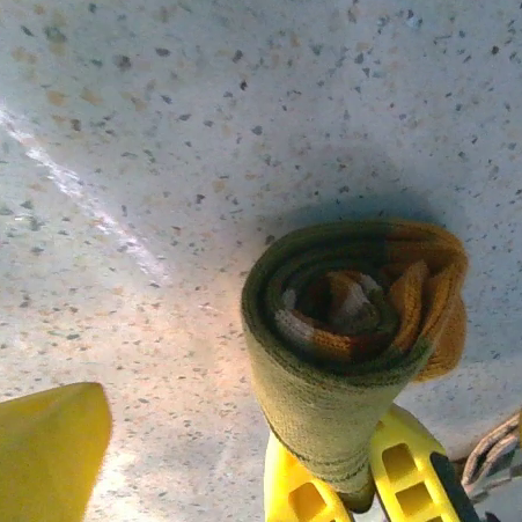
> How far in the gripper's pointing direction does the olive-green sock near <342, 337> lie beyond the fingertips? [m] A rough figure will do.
0.03m
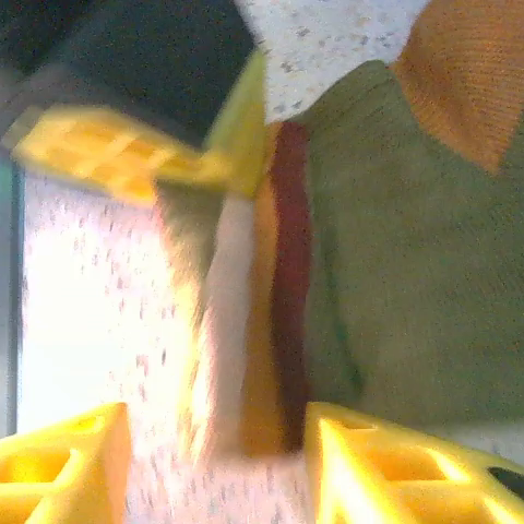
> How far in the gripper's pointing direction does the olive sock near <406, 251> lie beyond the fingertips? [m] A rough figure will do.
0.03m
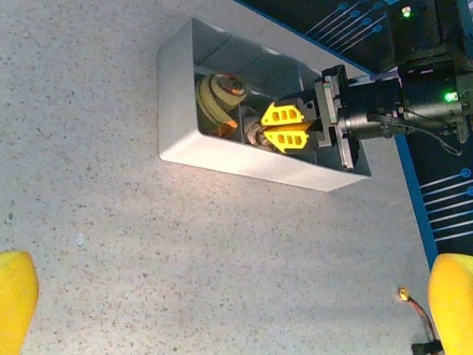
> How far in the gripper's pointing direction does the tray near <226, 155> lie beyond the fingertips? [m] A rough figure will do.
0.34m
